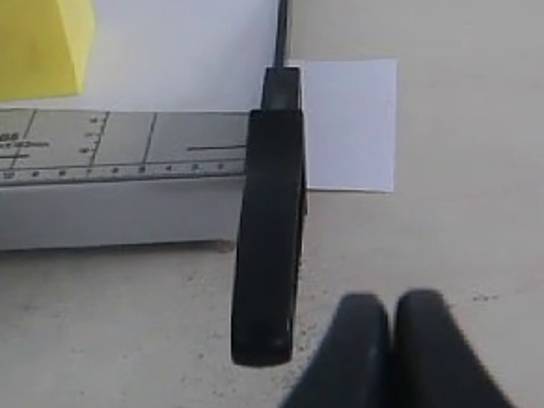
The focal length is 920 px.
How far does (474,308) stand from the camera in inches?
13.74

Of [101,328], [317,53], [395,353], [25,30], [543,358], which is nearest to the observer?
[395,353]

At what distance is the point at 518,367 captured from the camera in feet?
1.073

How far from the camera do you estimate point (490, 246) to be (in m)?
0.372

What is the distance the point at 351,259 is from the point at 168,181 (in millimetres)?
79

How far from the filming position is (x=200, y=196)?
364 millimetres

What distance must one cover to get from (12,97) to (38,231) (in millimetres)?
66

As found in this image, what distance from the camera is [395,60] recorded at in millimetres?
478

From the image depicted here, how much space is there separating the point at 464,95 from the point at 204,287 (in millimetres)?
168

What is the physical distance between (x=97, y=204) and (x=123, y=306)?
40 mm

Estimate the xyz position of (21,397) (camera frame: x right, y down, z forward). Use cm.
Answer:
(-8.5, 6.6, 34.2)

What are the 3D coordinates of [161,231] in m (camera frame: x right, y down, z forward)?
(-0.043, 0.011, 0.377)

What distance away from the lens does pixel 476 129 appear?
42.9 cm

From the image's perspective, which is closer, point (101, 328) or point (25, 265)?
point (101, 328)

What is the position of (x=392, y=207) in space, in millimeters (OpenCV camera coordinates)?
(51, 2, 394)

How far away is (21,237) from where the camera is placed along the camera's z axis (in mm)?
382

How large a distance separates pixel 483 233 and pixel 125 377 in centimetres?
15.0

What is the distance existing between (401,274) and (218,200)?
78mm

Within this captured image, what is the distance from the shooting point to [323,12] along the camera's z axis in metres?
0.522

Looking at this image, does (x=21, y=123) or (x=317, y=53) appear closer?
(x=21, y=123)

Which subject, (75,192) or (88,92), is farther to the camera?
(88,92)

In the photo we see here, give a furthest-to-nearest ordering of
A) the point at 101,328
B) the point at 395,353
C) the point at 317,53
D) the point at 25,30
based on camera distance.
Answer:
1. the point at 317,53
2. the point at 25,30
3. the point at 101,328
4. the point at 395,353

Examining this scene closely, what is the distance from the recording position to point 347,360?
0.097m
